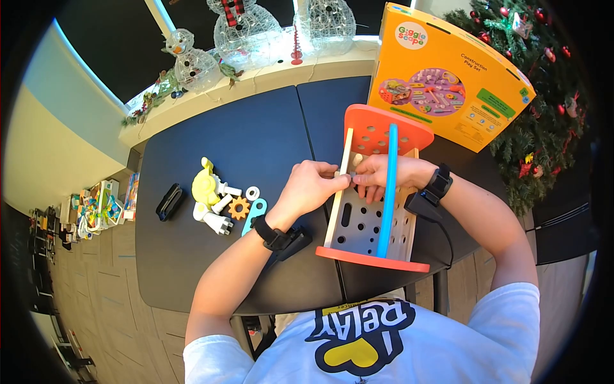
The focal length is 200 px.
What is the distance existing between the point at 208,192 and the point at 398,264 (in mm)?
418

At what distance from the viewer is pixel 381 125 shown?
32.6 cm

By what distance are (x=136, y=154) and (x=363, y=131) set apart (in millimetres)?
2231

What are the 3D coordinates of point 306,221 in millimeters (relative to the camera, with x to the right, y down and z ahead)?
(5, 71, 410)

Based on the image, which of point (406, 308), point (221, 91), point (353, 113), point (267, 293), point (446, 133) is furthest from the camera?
point (221, 91)

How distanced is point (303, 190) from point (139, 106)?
1900 millimetres

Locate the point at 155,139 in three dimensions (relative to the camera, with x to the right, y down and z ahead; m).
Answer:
(-0.582, -0.190, 0.590)

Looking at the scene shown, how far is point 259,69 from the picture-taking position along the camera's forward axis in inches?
44.32

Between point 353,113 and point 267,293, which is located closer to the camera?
point 353,113

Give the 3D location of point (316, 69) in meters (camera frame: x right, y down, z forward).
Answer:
(0.083, -0.803, 1.161)

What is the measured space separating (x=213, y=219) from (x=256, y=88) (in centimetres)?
112.5

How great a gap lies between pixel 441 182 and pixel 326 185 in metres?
0.187

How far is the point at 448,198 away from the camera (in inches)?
10.09

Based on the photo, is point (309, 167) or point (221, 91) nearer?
point (309, 167)

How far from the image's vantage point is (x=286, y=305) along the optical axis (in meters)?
0.372

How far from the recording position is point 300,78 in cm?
119.2

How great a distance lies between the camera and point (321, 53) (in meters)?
1.104

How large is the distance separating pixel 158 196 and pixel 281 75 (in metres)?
1.083

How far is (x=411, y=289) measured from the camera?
52.4 centimetres

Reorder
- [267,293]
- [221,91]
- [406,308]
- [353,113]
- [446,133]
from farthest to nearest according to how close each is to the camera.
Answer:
1. [221,91]
2. [446,133]
3. [267,293]
4. [353,113]
5. [406,308]

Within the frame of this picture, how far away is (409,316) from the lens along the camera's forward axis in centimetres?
22.5

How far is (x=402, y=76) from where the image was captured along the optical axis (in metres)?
0.348

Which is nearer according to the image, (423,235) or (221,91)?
(423,235)
